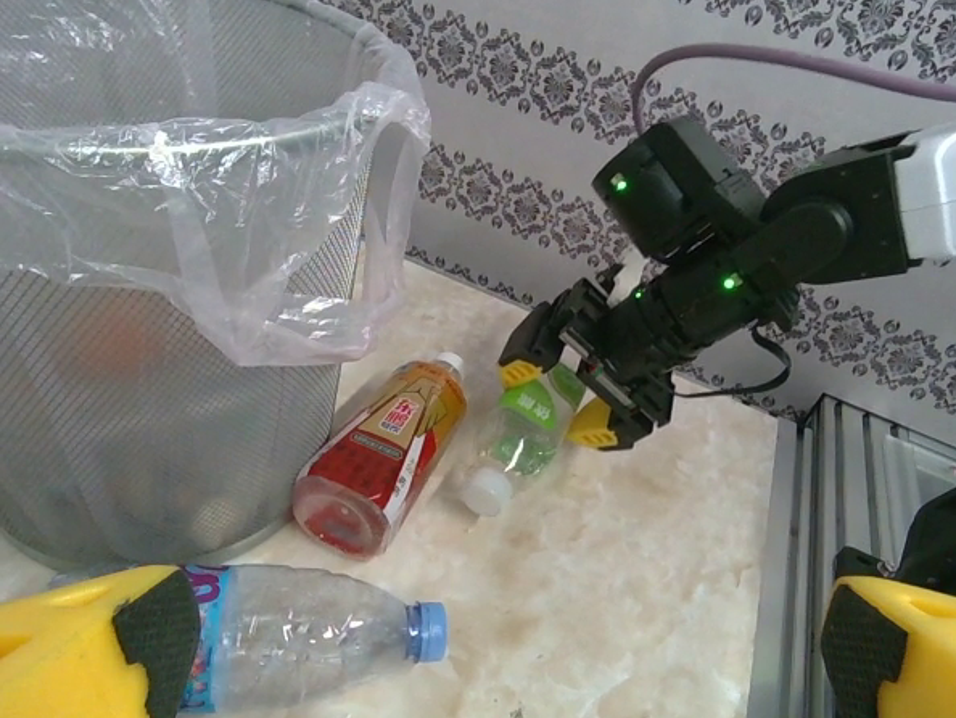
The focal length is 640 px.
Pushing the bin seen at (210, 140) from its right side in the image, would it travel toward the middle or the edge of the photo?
the edge
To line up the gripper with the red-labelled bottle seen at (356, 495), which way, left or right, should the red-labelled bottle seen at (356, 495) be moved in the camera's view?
right
